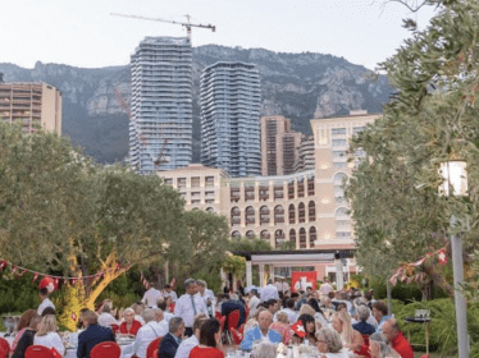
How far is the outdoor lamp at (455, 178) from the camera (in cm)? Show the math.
Edges: (454, 160), (454, 196)
True span ≈ 33.4 cm
Span in pixels = 196 − 160 = 36 px
Focal length ≈ 530 px
Distance = focal length × true span ÷ span in pixels = 530 × 33.4 ÷ 36 = 491.7 cm
